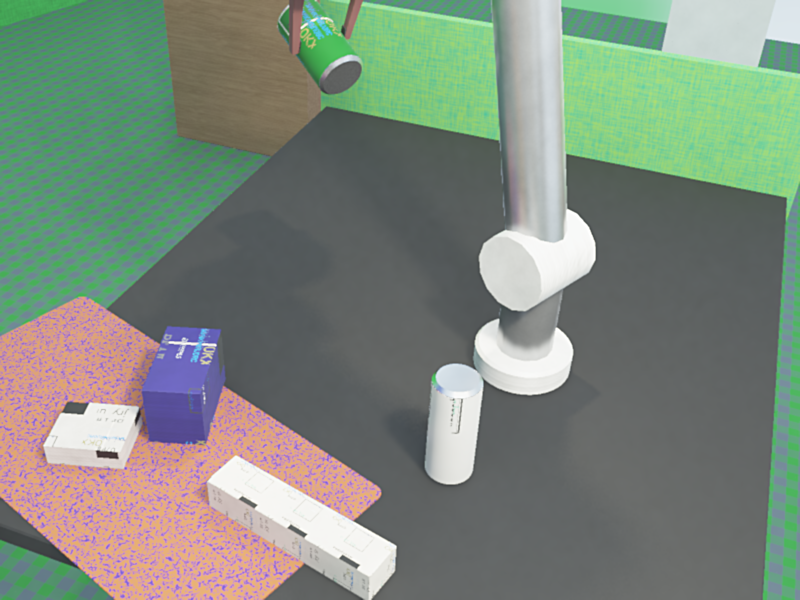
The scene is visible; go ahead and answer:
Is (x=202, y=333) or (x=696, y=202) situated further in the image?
(x=696, y=202)

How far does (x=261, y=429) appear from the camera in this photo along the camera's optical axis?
3.527 feet

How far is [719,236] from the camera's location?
147.3 centimetres

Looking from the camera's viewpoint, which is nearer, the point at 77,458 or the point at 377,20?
the point at 77,458

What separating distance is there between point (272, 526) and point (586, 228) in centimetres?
49.0

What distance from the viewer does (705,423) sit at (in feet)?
3.667

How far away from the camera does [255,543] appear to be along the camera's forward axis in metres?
0.942

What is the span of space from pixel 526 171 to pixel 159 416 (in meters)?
0.484

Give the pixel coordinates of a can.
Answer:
(453,423)

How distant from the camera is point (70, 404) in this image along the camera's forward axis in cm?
105.5

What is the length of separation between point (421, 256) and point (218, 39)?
229.5 centimetres

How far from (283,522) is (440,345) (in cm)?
38.1

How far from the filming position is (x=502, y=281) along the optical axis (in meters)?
1.082

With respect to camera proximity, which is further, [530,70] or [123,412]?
[123,412]

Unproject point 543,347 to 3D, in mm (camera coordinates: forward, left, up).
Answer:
(1138, -175, -58)

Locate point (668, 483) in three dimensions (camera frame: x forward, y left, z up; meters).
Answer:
(1.035, -0.299, -0.204)

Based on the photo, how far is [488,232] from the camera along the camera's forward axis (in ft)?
4.767

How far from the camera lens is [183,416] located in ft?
3.361
